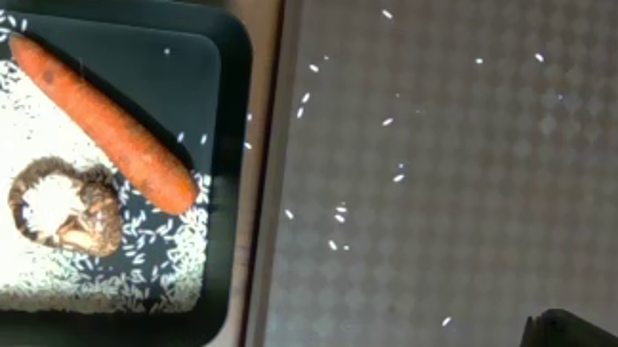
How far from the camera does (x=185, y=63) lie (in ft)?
1.178

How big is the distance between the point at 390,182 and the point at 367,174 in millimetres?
16

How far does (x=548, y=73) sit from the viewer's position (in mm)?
435

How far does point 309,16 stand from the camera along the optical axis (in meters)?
0.380

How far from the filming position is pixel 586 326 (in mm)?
91

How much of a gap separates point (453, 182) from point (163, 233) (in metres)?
0.189

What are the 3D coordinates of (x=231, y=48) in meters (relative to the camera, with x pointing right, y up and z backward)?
(-0.047, 0.075, -0.364)

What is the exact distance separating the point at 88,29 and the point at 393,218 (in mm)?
221

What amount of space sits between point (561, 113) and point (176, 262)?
27.6cm

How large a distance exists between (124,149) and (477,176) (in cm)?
23.0

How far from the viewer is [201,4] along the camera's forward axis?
1.177 feet

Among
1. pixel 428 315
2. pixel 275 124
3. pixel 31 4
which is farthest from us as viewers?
pixel 428 315

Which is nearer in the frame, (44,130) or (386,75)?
(44,130)

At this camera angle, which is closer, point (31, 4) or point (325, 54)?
point (31, 4)

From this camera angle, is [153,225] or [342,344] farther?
[342,344]

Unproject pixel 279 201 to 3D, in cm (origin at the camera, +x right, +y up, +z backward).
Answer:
(-1.9, -1.6, -38.2)

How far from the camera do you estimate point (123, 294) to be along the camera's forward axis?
1.169 ft

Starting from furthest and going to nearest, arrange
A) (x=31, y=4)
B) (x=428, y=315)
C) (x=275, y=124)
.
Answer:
(x=428, y=315)
(x=275, y=124)
(x=31, y=4)

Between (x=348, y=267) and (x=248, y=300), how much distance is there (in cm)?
6.6

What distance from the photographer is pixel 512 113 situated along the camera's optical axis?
1.406 feet

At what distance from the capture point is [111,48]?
0.345m

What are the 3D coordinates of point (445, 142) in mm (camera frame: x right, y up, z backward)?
(86, 21, -414)

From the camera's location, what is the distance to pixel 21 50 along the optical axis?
12.59 inches
